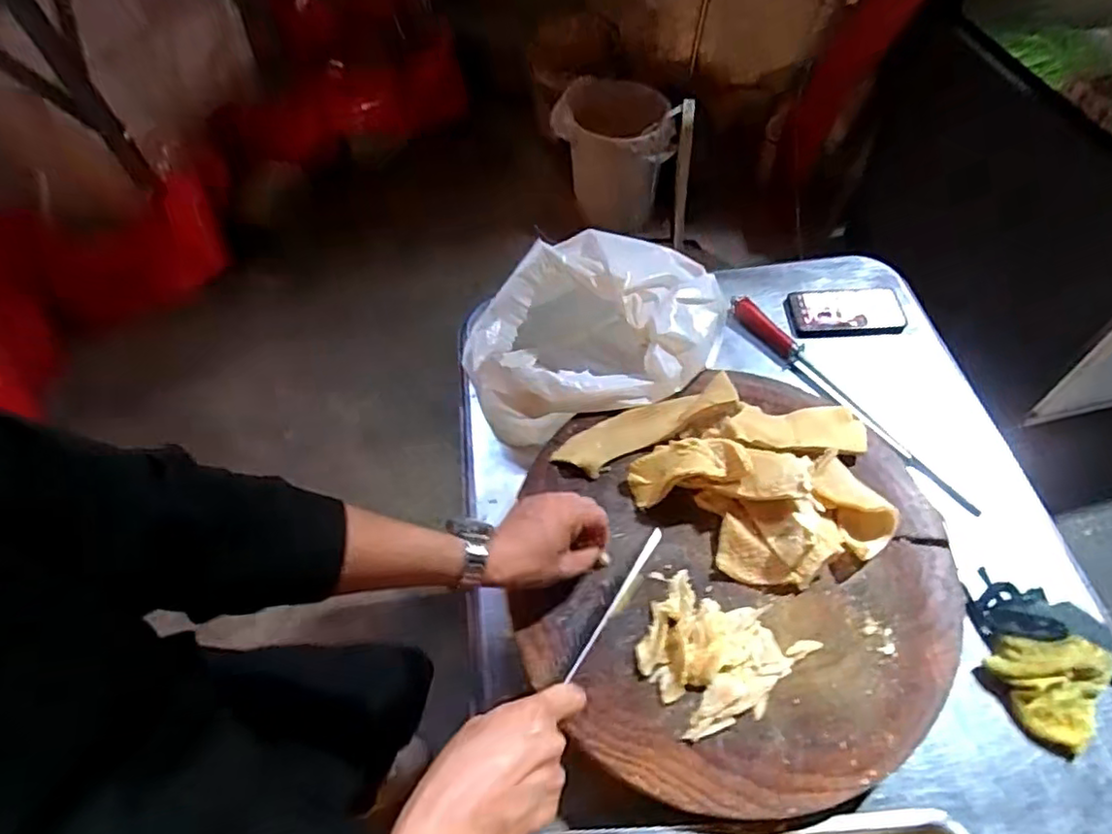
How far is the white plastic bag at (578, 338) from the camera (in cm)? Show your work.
Opposite edges: (466, 376), (715, 277)
Actual span parallel to the image plane ≈ 34.7 cm
Span in pixels = √((715 - 466)² + (376 - 277)²) = 268 px
Focal length ≈ 630 px
Distance from the camera = focal length × actual span / span in pixels = 630 × 34.7 / 268 = 81.6 cm
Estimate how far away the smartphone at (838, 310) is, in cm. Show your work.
Opposite edges: (786, 315), (903, 310)
Actual span parallel to the image plane ≈ 17.4 cm
Span in pixels = √((903 - 786)² + (315 - 310)²) = 117 px
Distance from the camera = focal length × actual span / span in pixels = 630 × 17.4 / 117 = 93.7 cm
